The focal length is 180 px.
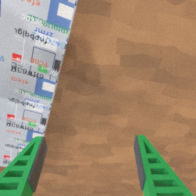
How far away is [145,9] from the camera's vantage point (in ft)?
0.478

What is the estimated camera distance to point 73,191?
11.35 inches

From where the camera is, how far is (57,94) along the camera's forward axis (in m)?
0.188

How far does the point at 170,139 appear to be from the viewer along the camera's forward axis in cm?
22.6

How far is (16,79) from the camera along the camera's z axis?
162 millimetres

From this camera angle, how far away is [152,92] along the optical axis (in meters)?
0.187

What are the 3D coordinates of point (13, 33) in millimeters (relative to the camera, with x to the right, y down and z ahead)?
(-61, -47, 141)

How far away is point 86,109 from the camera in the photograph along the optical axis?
7.84 inches

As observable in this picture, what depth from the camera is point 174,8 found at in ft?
0.475

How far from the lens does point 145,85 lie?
18.2cm
